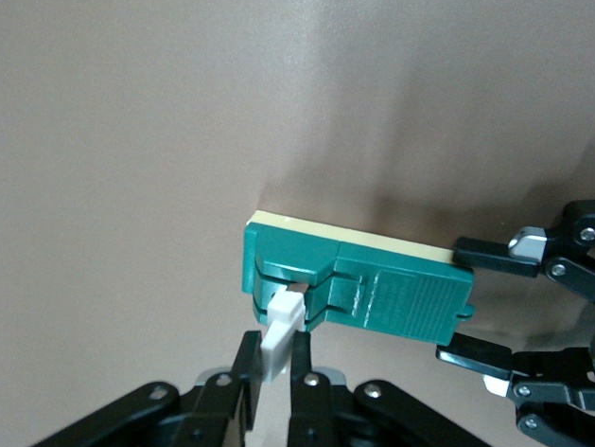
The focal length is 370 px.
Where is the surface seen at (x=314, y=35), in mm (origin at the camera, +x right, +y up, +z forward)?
(8, 86, 168)

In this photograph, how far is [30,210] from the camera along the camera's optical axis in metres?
0.26

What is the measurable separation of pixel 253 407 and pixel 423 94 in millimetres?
151

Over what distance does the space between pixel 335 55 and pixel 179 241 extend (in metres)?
0.15

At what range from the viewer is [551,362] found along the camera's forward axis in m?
0.19

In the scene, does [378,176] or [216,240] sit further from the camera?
[216,240]

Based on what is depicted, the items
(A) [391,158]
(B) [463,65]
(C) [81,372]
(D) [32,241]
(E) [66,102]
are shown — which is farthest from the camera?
(C) [81,372]

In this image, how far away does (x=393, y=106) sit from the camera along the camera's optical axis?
17.3cm

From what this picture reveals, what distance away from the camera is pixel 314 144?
0.620 ft

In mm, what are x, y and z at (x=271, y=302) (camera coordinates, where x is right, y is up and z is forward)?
(-11, -35, 160)

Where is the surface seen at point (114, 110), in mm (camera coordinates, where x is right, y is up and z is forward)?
(-104, 64, 207)

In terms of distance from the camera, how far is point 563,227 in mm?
162

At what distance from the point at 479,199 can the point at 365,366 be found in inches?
5.22

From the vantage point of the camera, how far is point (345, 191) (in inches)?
7.71

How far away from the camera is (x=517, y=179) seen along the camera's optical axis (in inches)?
6.83

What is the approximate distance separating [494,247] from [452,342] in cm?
6.0

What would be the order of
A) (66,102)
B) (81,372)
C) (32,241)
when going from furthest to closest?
(81,372)
(32,241)
(66,102)

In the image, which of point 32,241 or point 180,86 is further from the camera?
point 32,241

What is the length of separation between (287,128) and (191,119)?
5.4 centimetres

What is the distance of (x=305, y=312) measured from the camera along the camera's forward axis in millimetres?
177

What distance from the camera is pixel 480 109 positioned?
0.16m

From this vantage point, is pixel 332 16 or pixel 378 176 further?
pixel 378 176

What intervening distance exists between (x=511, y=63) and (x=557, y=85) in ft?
0.07
